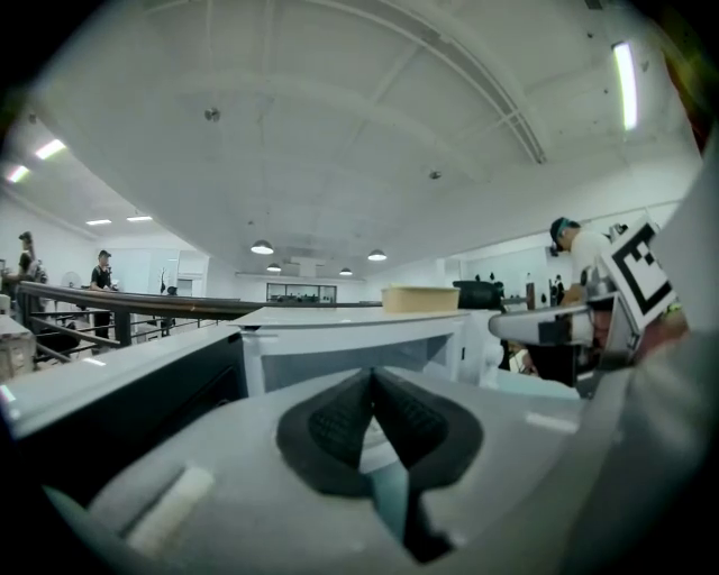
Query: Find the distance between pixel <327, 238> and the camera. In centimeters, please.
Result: Somewhere near 462.2 cm.
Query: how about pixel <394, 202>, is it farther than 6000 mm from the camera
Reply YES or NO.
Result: NO
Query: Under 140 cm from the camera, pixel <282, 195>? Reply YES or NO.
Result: NO
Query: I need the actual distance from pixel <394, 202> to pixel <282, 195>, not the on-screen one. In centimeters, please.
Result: 234.9 cm or so.
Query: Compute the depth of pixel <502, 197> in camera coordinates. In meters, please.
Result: The depth is 2.558 m.
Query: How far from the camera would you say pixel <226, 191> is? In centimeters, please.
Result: Close to 247.9 cm.
